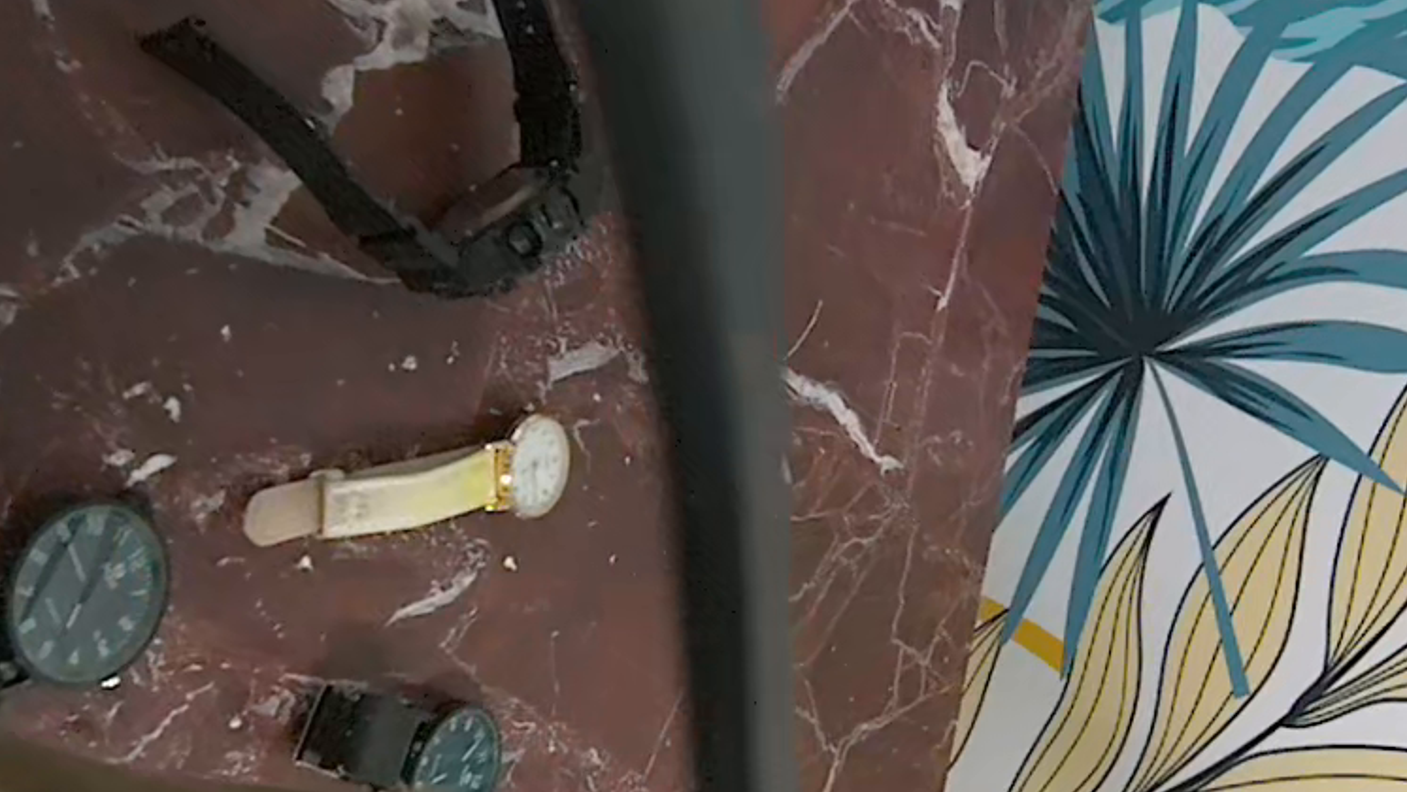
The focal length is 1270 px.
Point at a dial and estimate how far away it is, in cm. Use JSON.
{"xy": [91, 574], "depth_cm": 28.5}
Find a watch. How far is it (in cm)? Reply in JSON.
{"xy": [393, 740], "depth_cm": 34.8}
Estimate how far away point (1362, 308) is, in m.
0.717
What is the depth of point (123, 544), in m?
0.292
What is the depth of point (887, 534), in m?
0.625
